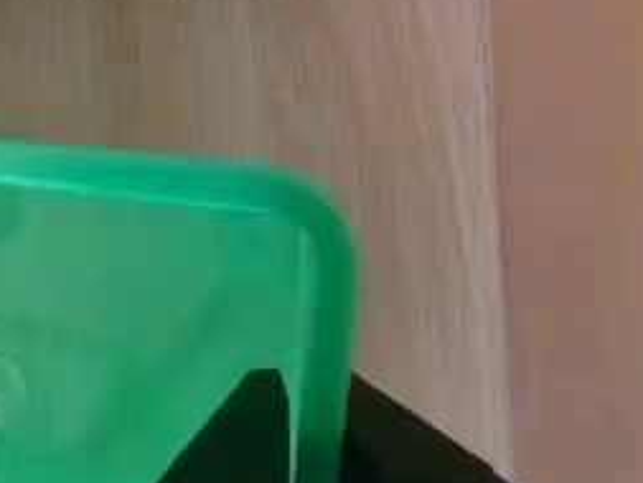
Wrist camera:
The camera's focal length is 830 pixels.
<question>i need the depth for pixel (555, 476)</question>
<answer>Estimated at 21.7 centimetres.</answer>
<question>Which lies at a shorter distance from the camera: pixel (181, 336) or pixel (629, 224)?</question>
<answer>Looks like pixel (181, 336).</answer>
<question>Depth estimate for pixel (634, 120), please.</question>
<answer>About 21.2 centimetres.</answer>
<question>So how far away from us is pixel (451, 138) in this picture?</question>
<answer>The camera is 21.5 centimetres from pixel (451, 138).</answer>
